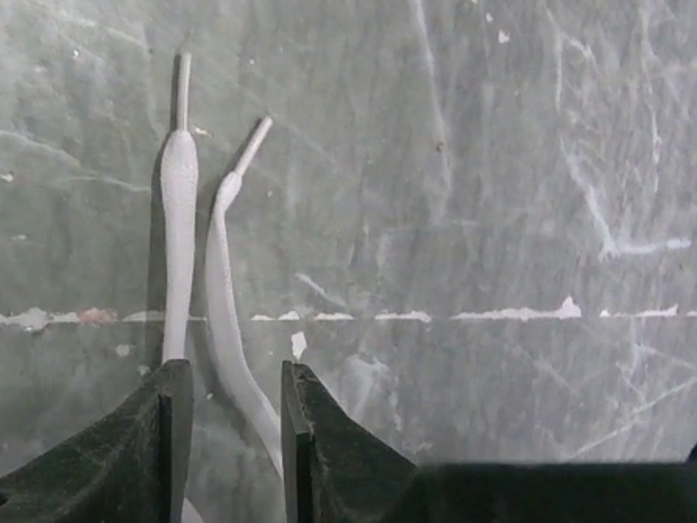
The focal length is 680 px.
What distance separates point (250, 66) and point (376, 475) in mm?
123

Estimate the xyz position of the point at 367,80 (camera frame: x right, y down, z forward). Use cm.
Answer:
(0.5, -5.3, 20.5)

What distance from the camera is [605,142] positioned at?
0.312 m

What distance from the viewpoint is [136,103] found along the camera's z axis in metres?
0.155

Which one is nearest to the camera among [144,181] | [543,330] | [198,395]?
[144,181]

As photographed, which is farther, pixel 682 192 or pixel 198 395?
pixel 682 192

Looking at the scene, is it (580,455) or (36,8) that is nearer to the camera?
(36,8)

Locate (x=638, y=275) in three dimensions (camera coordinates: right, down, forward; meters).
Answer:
(0.146, 0.008, 0.367)

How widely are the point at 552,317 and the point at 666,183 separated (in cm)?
10.4

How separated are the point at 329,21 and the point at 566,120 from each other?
0.133 metres

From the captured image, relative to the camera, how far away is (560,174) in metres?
0.293

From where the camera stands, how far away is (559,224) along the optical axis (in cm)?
30.0

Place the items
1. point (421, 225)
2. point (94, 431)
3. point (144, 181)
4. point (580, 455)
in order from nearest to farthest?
point (94, 431)
point (144, 181)
point (421, 225)
point (580, 455)

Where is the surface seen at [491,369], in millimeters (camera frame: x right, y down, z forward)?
(59, 45, 291)

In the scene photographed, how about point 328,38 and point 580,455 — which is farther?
point 580,455

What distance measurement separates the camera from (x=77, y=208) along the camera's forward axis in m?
0.150

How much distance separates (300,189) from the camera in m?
0.196

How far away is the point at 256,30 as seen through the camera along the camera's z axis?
0.174 meters

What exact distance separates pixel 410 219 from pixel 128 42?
0.114 meters

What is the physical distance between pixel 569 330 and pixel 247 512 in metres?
0.187

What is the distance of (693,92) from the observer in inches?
14.19

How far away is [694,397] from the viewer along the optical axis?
0.474 meters

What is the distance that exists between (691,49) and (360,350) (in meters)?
0.234
